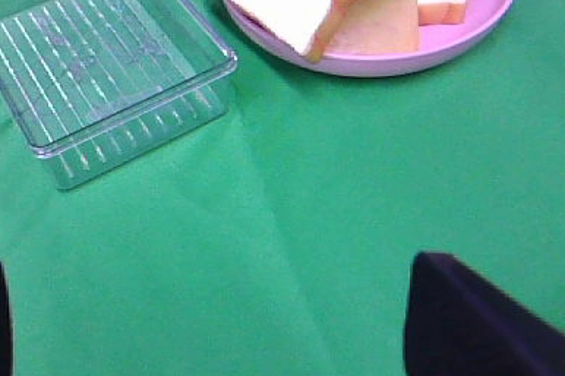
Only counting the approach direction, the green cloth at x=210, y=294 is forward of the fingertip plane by 23 centimetres.
